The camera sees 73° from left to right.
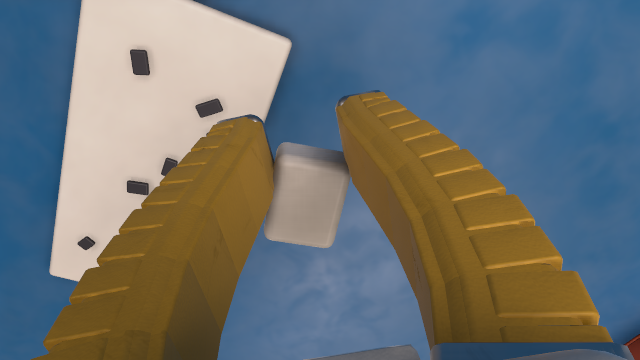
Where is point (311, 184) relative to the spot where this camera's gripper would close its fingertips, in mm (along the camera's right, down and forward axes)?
(2, 16, -4)

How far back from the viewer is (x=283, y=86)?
0.914ft

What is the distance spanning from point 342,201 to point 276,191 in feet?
0.086

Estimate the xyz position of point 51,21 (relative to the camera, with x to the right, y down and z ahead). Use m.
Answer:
(-0.159, -0.094, 0.254)

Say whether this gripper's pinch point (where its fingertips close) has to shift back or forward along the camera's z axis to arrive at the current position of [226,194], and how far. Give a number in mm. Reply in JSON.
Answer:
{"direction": "back", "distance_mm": 46}

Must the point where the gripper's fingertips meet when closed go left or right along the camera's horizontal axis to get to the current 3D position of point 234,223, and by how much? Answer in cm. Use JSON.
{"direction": "left", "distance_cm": 1.9}

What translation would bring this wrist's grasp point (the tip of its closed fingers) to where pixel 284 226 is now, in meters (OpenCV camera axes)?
(-0.009, 0.033, 0.005)

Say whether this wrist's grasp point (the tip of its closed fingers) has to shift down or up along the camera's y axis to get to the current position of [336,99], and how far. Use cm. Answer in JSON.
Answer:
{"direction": "up", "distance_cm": 3.9}

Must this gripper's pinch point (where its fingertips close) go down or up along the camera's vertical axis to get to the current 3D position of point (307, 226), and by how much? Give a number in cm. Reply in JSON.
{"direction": "down", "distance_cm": 3.4}

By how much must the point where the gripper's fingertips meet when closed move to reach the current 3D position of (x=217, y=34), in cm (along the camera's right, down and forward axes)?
(-5.5, -7.1, 8.6)

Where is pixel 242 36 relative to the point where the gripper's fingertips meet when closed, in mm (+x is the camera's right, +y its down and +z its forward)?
(-40, -70, 87)

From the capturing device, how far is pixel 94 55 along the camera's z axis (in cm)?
25.7

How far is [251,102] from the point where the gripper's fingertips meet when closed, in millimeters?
119

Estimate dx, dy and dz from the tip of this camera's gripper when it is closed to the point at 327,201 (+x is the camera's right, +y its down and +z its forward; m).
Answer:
(0.009, 0.023, 0.000)

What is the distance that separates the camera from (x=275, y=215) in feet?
0.559

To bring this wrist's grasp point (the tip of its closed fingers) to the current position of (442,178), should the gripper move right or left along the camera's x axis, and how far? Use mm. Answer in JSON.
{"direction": "right", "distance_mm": 34}

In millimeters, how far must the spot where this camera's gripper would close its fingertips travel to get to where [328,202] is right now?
25

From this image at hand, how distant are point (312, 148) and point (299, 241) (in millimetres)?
39

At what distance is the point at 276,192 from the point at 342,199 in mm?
26

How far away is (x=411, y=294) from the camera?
376 mm
